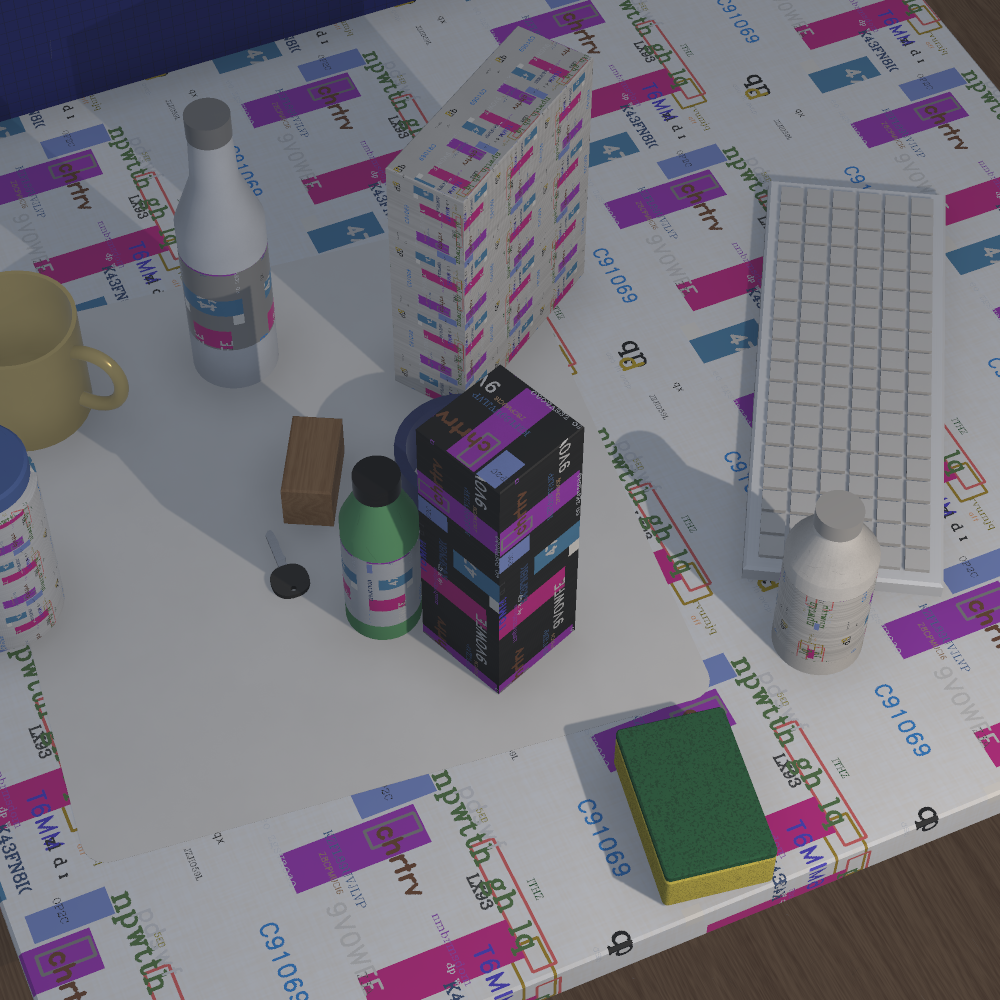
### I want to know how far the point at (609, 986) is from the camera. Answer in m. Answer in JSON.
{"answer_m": 2.43}

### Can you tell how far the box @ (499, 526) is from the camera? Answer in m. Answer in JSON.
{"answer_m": 1.43}

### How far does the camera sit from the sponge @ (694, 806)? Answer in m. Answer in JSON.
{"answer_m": 1.48}

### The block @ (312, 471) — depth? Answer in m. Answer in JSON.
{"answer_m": 1.64}

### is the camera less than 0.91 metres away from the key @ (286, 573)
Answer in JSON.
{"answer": false}

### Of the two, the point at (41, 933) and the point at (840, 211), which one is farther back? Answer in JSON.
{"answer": "point at (840, 211)"}

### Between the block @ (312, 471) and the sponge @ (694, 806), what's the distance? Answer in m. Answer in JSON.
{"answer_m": 0.35}

